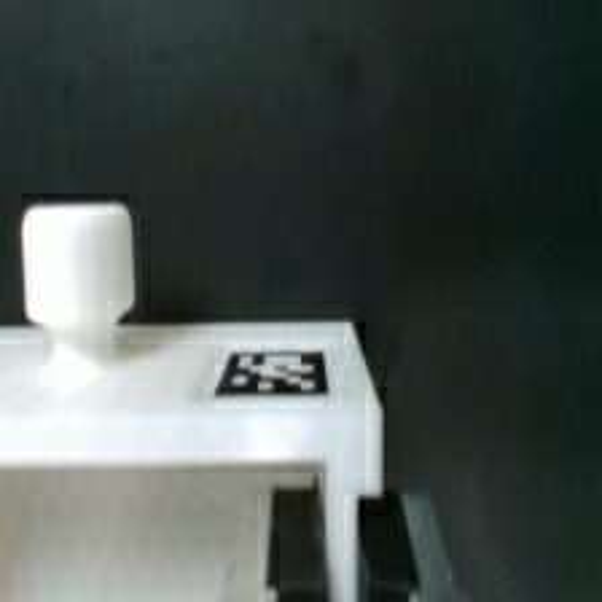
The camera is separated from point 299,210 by 105 millimeters.
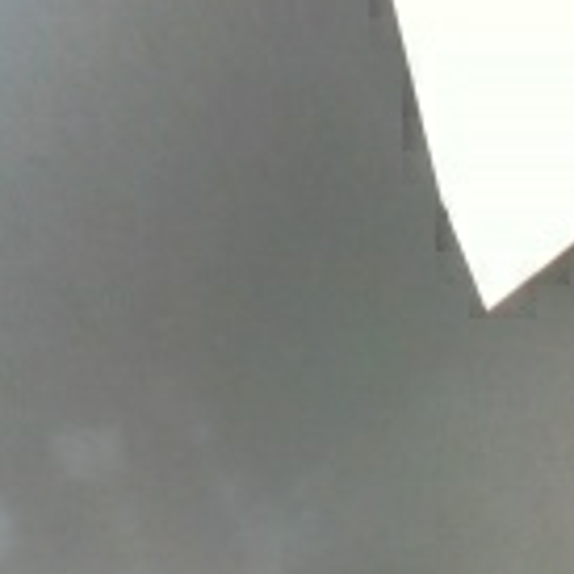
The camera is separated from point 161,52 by 147 millimeters.
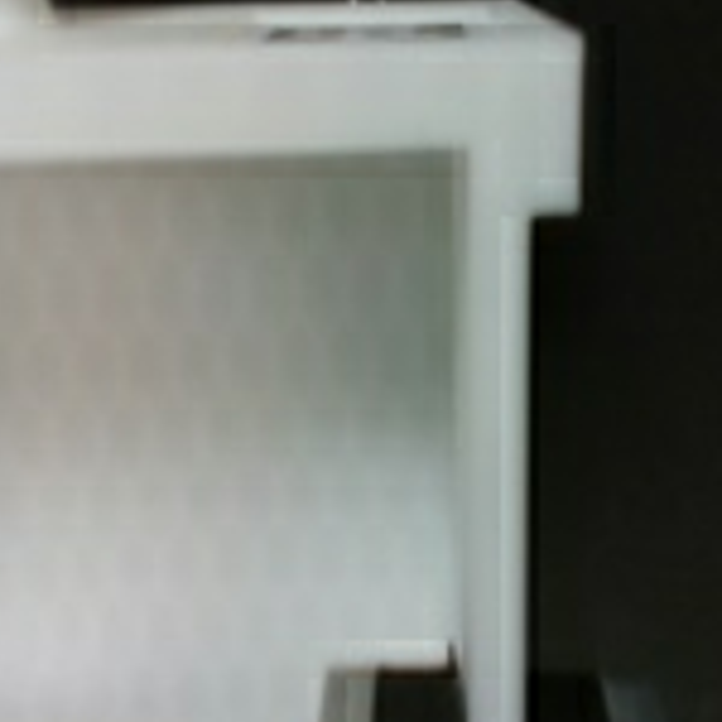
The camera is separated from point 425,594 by 119 millimeters.
